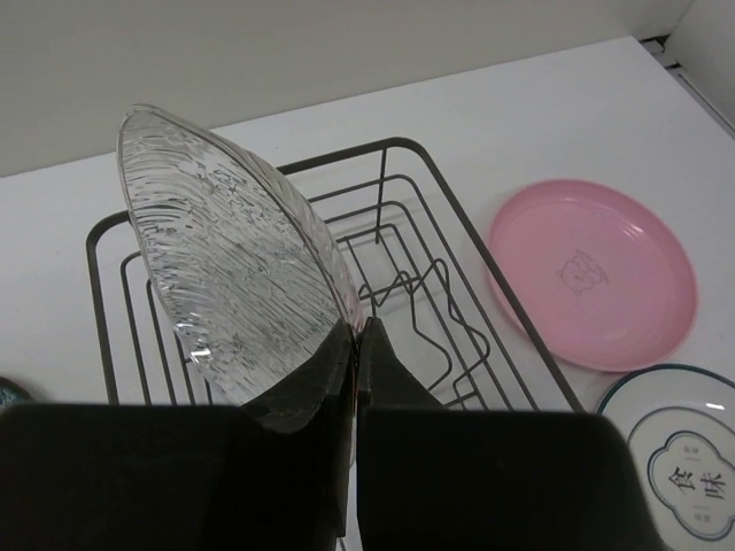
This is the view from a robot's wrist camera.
How far off is the white ringed plate at (683, 459) from whoever took this picture? In cm, please.
36.1 cm
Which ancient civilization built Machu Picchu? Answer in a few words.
The Inca
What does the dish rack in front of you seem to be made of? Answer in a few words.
Dark metal wire
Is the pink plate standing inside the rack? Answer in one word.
No
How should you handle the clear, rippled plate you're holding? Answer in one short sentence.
Keep a steady, gentle grip on its rim and move it slowly, as it may be fragile.
